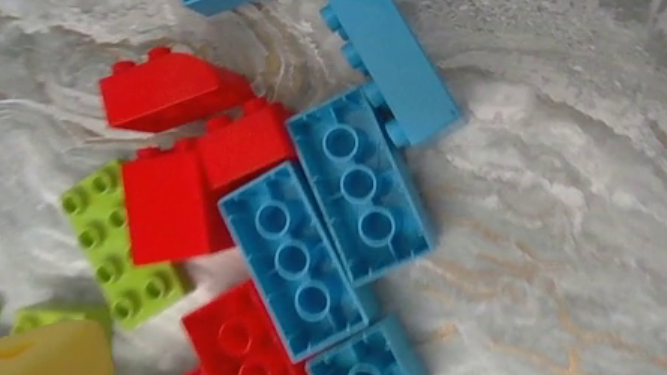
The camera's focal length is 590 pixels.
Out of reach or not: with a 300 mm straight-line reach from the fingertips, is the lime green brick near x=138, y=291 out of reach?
No
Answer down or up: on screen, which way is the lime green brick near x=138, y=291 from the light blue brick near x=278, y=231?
Down
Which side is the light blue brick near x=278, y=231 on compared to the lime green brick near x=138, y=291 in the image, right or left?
Right
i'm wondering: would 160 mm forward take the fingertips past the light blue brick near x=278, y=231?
Yes
